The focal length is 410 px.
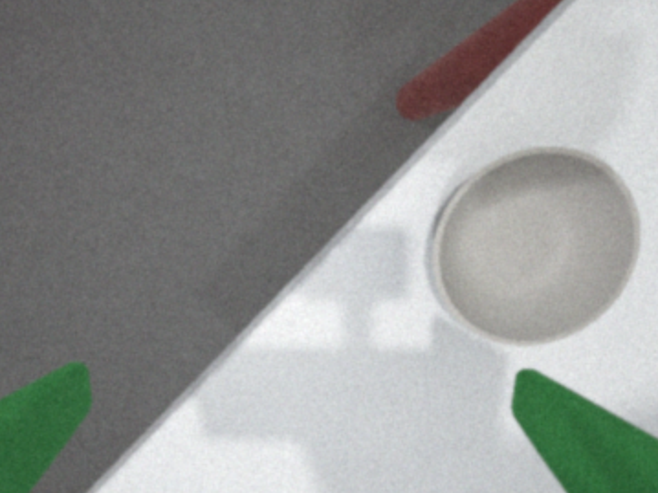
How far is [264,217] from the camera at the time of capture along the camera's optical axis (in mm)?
1022

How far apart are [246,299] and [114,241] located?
1.213ft

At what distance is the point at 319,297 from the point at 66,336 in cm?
111.2

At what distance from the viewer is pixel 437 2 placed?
94.1 centimetres

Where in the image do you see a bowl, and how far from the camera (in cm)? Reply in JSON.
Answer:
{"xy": [536, 246], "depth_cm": 22.8}

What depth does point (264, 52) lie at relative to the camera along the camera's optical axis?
94.1 cm

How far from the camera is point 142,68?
0.93m

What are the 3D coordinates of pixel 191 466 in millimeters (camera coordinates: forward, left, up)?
(251, 88, -140)

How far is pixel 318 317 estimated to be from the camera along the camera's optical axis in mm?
234

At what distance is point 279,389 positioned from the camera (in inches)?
9.57

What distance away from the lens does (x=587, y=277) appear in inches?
8.70

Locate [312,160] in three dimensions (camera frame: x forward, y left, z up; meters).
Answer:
(0.999, 0.045, 0.210)

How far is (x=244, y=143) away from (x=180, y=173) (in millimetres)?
175

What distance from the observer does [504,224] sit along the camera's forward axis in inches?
8.83
